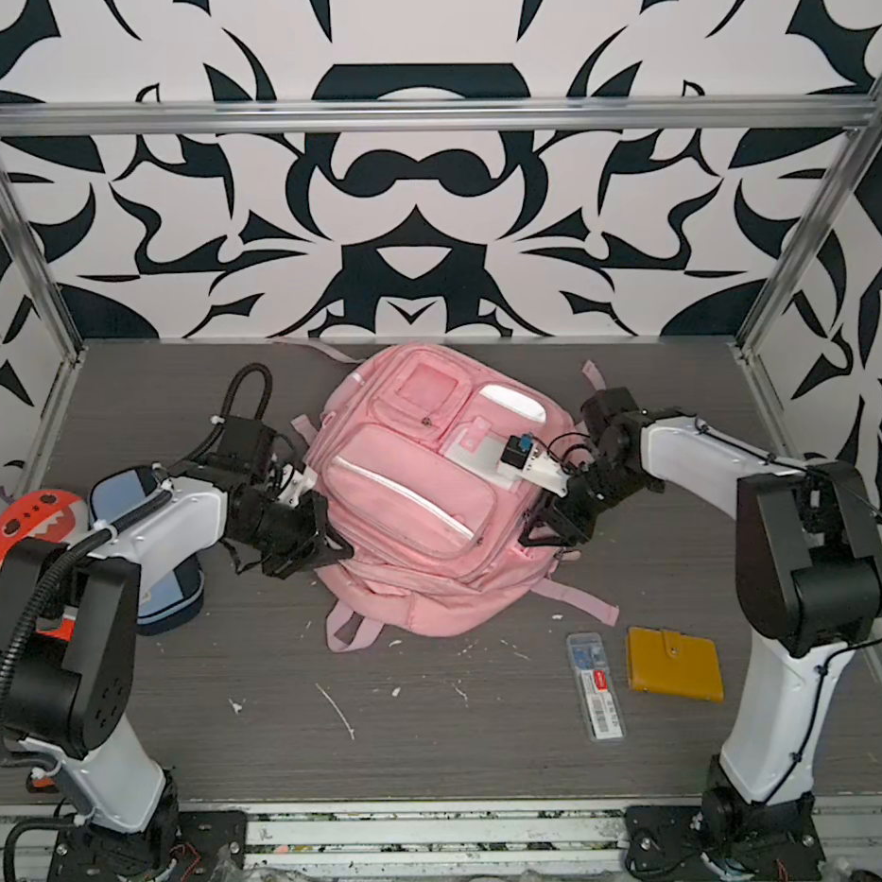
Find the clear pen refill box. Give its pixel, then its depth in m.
(587, 650), 0.883 m
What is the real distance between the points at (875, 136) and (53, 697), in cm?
116.2
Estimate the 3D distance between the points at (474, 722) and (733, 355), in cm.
80.0
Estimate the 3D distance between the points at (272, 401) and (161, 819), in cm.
45.3
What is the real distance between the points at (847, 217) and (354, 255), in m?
0.737
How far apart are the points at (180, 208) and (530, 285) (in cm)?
57.9
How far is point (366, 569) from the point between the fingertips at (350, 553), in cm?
3.5
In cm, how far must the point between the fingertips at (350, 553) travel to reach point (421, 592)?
10.0
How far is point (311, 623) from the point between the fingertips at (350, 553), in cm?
11.0
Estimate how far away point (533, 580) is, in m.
0.942
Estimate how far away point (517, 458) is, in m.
0.898
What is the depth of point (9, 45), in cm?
90.0
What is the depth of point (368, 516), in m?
0.904
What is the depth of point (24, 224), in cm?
109.4
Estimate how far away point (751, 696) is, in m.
0.626
